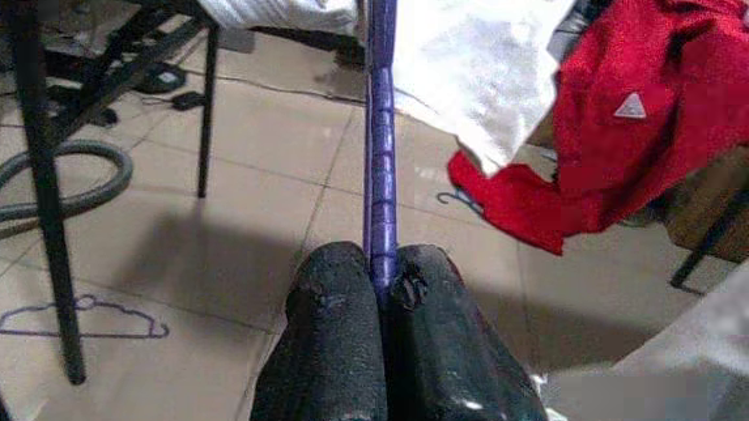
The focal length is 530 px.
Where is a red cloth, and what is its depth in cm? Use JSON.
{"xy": [668, 43], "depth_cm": 44.1}
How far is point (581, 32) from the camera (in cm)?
46.6
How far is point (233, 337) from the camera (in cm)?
107.5
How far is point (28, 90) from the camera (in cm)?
61.9
